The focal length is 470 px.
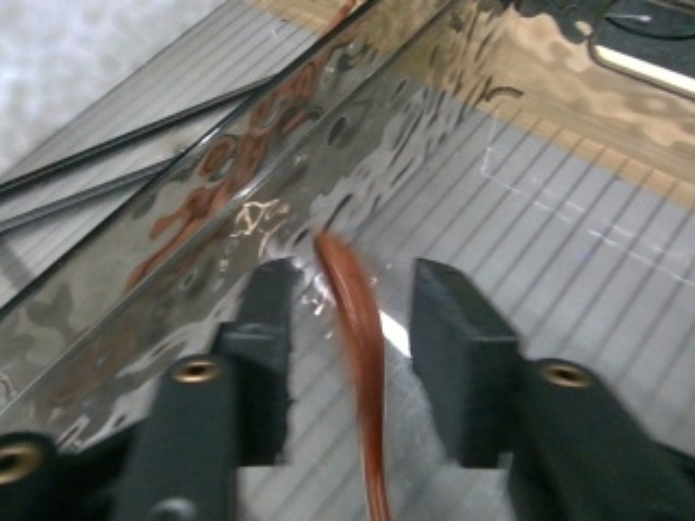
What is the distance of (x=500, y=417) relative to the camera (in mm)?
76

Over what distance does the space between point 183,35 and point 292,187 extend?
0.631 ft

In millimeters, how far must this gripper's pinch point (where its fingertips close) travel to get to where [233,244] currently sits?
47

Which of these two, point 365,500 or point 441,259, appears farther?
point 441,259

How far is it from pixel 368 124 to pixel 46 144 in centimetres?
19.3

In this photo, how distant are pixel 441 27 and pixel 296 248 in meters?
0.092

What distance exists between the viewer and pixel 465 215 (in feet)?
0.678

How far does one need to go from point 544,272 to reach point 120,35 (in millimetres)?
249

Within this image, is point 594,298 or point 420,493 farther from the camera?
point 594,298

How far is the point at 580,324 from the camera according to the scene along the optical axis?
0.182 meters

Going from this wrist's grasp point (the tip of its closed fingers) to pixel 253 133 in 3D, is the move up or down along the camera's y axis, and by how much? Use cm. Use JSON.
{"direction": "up", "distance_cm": 4.7}

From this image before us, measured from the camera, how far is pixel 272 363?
74 millimetres

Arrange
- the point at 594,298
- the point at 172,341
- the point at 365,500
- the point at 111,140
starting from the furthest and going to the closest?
the point at 111,140
the point at 594,298
the point at 365,500
the point at 172,341

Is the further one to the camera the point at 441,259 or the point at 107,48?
the point at 107,48

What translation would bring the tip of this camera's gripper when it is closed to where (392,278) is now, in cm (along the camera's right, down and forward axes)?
(1.9, 0.1, 8.2)

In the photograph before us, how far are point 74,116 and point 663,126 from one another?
0.946 feet

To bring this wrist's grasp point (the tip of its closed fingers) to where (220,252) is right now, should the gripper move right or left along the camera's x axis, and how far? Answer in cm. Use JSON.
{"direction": "left", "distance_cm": 3.7}

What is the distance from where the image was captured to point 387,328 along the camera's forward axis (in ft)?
0.607

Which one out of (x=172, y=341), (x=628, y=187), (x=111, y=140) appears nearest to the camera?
(x=172, y=341)

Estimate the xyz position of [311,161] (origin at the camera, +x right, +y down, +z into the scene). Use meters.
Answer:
(-0.012, -0.032, 0.150)

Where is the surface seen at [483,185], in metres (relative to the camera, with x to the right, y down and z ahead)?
(0.059, -0.033, 0.214)

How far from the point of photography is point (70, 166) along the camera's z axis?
23.3 cm

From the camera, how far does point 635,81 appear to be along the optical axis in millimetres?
199

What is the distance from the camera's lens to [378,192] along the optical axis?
0.667ft

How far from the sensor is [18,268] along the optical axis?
21.0 centimetres

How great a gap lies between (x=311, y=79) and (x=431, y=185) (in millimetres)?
81

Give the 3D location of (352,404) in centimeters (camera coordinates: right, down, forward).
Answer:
(0.2, 5.2, 17.2)
